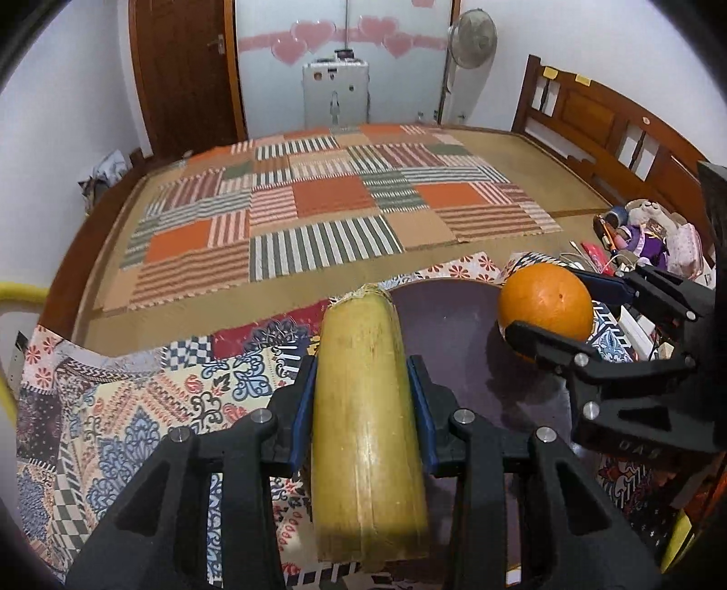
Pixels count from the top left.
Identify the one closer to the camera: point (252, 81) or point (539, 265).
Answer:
point (539, 265)
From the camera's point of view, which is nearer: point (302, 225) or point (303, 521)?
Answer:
Point (303, 521) is nearer the lens.
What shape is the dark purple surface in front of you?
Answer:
Round
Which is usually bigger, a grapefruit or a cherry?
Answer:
A grapefruit is usually much bigger than a cherry.
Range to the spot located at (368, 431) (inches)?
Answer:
About 2.9in.
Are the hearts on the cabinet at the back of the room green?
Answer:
No, they're pink
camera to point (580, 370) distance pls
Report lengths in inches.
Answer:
The camera is 3.5in from point (580, 370).
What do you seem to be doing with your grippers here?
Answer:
Picking up or placing items
